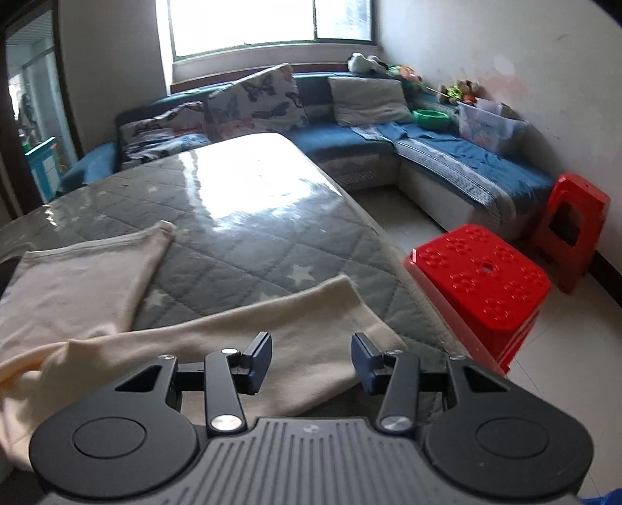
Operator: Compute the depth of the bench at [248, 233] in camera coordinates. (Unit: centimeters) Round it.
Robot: 28 cm.
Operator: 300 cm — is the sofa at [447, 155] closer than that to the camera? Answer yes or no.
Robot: Yes.
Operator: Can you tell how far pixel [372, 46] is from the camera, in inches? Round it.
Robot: 84 in.
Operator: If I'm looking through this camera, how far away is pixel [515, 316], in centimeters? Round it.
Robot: 40 cm.
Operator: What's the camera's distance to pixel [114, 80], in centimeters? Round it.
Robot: 127 cm.
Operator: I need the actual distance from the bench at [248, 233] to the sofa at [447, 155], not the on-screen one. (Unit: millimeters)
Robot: 1317 mm.
